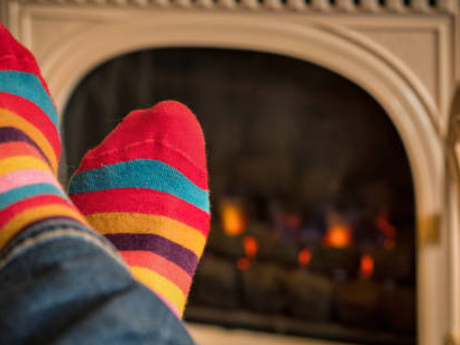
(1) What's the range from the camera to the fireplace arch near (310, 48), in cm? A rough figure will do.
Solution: 120 centimetres
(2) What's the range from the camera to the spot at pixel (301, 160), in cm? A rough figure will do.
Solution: 131 centimetres
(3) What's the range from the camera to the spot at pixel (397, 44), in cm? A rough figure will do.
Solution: 118 centimetres
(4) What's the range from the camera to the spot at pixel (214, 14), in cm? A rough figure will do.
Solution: 122 centimetres
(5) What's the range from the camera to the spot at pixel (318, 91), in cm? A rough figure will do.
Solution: 127 centimetres
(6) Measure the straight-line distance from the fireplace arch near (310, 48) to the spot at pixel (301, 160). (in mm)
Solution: 151 millimetres
